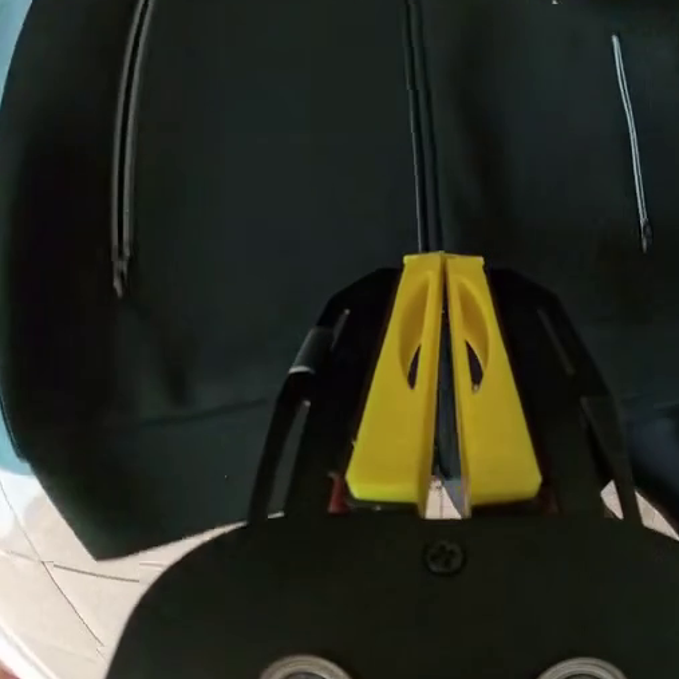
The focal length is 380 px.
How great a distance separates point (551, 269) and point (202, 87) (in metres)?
0.226

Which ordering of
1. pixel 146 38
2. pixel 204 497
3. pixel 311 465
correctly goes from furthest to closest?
pixel 204 497
pixel 146 38
pixel 311 465

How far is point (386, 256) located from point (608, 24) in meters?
0.246

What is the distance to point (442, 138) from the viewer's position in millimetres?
182

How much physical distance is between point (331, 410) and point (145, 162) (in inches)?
6.58

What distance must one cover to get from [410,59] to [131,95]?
0.153 m

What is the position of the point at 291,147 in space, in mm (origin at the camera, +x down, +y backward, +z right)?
(-94, -177, -28)

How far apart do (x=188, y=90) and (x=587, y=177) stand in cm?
24.5

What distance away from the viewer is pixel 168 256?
0.603 feet

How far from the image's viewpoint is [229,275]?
0.620ft

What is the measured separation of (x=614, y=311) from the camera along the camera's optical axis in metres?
0.215

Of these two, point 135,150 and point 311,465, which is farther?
point 135,150

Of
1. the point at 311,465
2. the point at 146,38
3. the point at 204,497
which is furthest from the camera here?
the point at 204,497

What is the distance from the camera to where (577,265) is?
0.674 ft

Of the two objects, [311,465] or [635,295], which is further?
[635,295]

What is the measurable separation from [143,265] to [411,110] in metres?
0.162

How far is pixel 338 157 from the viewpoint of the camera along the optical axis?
18.0 centimetres

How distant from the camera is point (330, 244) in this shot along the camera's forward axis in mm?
191

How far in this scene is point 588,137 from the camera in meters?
0.186

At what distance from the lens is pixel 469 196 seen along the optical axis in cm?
19.1

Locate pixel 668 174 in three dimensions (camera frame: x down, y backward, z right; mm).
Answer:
(-119, -192, 243)

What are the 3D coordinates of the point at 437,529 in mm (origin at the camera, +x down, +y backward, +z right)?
(30, -55, 13)
